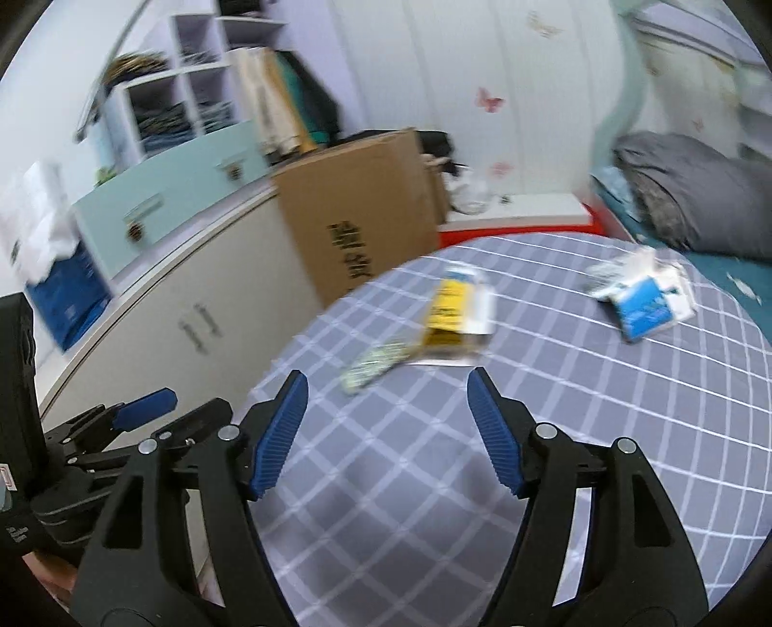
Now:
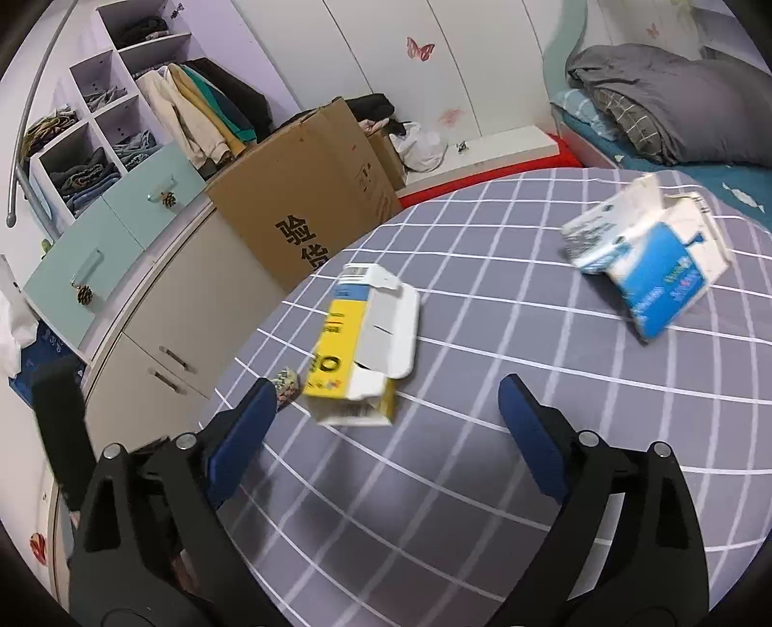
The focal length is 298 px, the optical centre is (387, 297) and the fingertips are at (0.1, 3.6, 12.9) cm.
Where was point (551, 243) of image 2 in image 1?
[577, 281]
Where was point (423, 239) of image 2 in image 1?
[486, 261]
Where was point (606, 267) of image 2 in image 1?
[611, 297]
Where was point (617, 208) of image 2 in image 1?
[627, 265]
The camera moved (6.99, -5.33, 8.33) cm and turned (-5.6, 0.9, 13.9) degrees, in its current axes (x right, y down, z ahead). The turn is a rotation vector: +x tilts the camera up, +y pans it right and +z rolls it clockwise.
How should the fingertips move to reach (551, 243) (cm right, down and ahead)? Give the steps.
Same point in image 1: (577, 281)
Lens distortion: too large to triangulate
Estimated depth ≈ 18.8 cm
Right of the camera ≈ 11.7 cm
Down from the camera ≈ -3.9 cm
From the fingertips = (right, down, depth) - fingertips = (11.7, -3.9, 18.8) - (0.1, 3.6, 12.9) = (11.6, -7.5, 5.9) cm
Is that point where the fingertips would close? no
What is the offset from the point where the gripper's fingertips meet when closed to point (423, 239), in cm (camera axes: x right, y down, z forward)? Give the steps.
Same point in image 1: (486, 261)
Lens distortion: too large to triangulate
Estimated depth ≈ 25.7 cm
Right of the camera = (x - centre x) × depth / focal length = (423 - 387) × 25.7 / 298 = 3.1 cm
Down from the camera = (y - centre y) × depth / focal length = (239 - 297) × 25.7 / 298 = -5.0 cm
From the fingertips = (right, down, depth) - fingertips = (3.1, -5.0, 25.7) - (0.1, 3.6, 12.9) = (3.0, -8.6, 12.8) cm
Is that point where the fingertips would close? no
